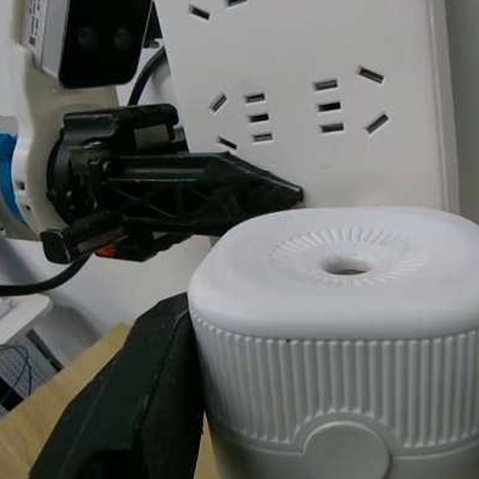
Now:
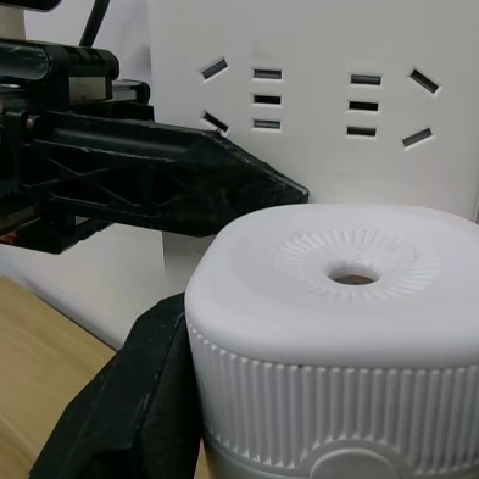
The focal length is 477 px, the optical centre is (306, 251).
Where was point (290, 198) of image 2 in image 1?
moved
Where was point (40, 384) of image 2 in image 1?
hidden
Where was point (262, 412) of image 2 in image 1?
moved
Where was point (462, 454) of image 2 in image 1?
on the gripper
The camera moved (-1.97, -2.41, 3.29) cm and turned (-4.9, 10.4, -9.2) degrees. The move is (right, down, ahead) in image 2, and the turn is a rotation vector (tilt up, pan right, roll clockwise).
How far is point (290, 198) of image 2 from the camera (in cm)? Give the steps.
Match in image 1: it moved, so can't triangulate
Estimated depth ≈ 11.1 cm
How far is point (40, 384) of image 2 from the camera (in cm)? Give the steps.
Match in image 1: hidden, so can't triangulate
Estimated depth ≈ 41.8 cm
